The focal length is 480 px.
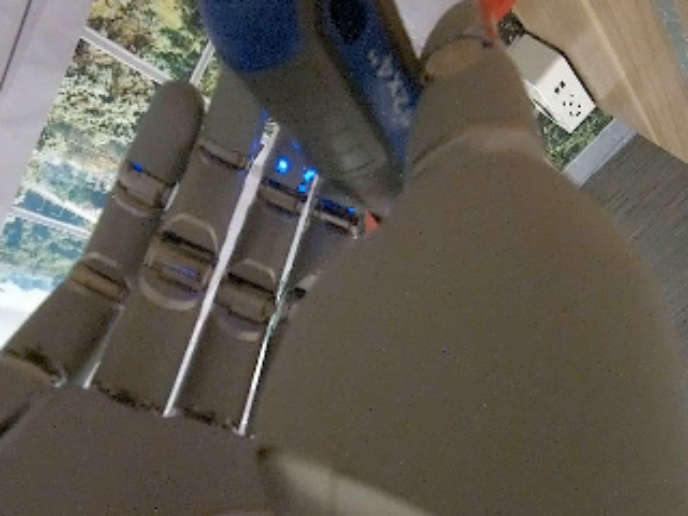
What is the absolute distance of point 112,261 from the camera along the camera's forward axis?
0.342 ft

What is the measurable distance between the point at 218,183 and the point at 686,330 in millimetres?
1893

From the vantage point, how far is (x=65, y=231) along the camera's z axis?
0.525m

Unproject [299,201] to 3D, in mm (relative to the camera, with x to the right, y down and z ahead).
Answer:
(-12, -13, 124)

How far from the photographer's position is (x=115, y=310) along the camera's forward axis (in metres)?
0.101

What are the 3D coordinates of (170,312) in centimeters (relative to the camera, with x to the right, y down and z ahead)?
(-3.9, 1.1, 10.2)

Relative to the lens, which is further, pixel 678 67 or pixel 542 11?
pixel 542 11

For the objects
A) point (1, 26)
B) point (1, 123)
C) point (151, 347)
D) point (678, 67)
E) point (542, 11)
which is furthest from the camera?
point (542, 11)

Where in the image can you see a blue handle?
[314,29]

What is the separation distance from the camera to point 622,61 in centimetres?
55.7

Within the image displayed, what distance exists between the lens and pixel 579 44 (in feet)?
1.993

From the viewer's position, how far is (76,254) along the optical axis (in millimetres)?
551

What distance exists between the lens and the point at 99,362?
0.094 meters

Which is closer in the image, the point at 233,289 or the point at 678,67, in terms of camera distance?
the point at 233,289

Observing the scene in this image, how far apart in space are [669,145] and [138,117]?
650 millimetres

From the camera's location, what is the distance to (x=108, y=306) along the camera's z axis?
101mm

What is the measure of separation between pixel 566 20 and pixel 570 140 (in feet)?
1.145
